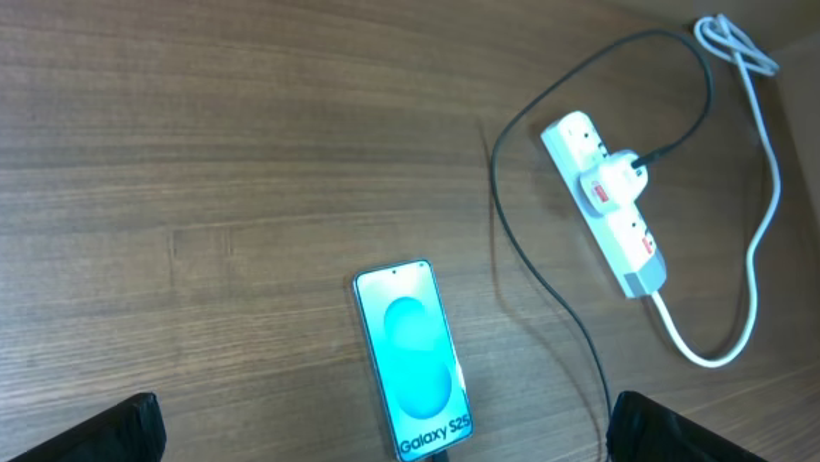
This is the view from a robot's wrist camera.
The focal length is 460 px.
**The phone length?**
14.6 centimeters.

**Which sits closer to the camera, the phone or the white adapter @ x=606, y=184, in this frame?**
The phone.

